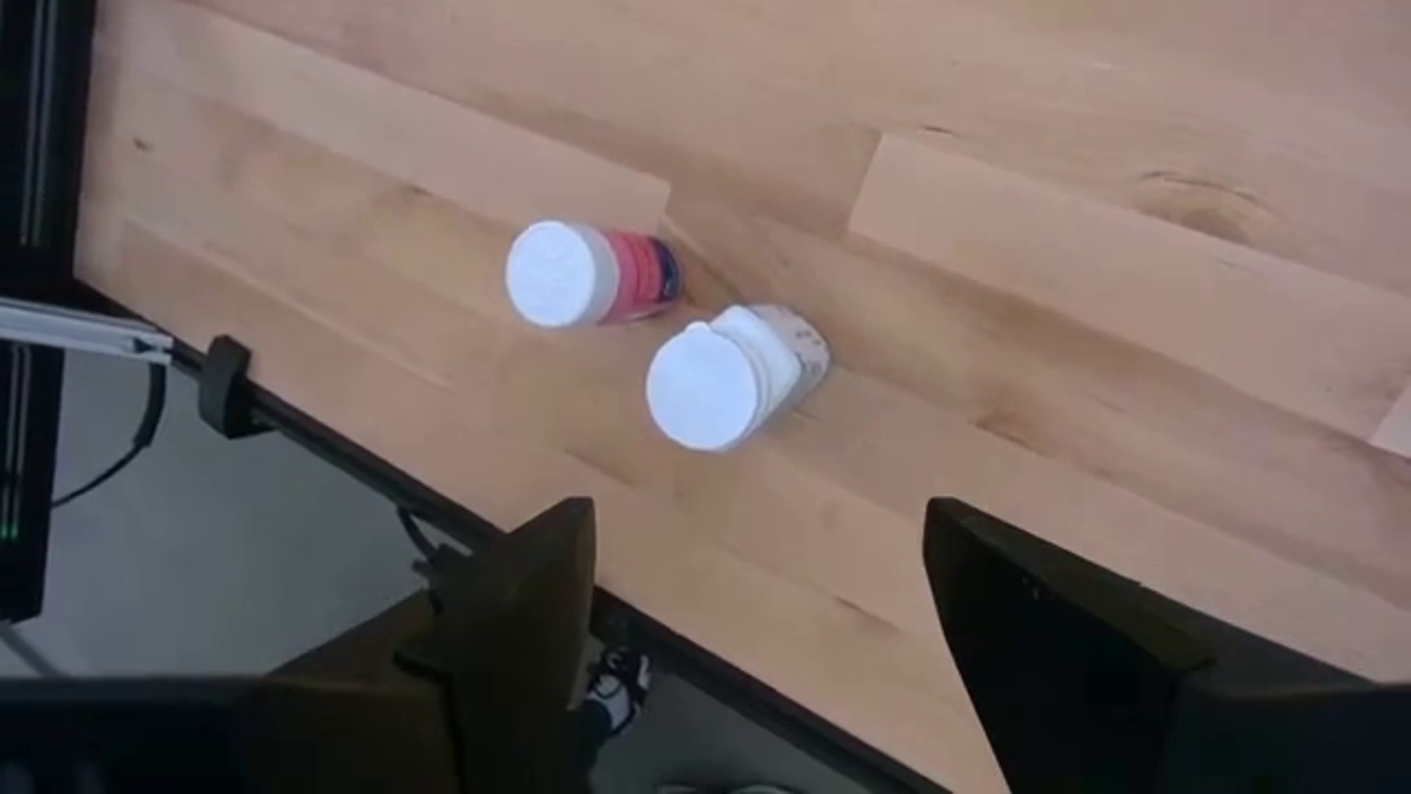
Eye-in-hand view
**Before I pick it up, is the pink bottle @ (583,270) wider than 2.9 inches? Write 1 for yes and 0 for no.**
0

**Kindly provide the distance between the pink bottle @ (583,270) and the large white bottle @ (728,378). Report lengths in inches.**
2.6 inches

